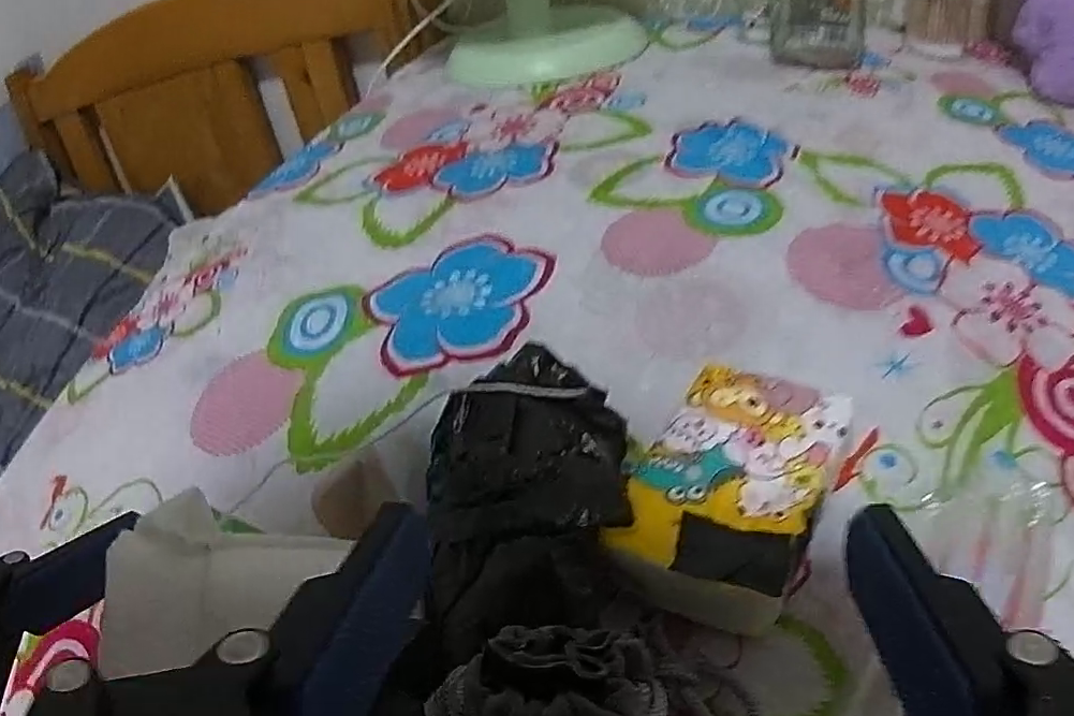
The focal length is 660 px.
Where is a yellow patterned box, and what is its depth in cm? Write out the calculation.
Location: (726, 493)
Edges: (634, 458), (812, 524)
Size in pixels = sqrt((812 - 634)^2 + (524 - 458)^2) = 190 px
True size: about 5.1 cm
Distance = focal length * true size / size in pixels = 660 * 5.1 / 190 = 17.7 cm
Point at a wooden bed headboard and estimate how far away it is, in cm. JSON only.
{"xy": [155, 100], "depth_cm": 72.2}
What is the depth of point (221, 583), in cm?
12.9
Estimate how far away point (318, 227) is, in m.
0.345
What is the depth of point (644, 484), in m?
0.172
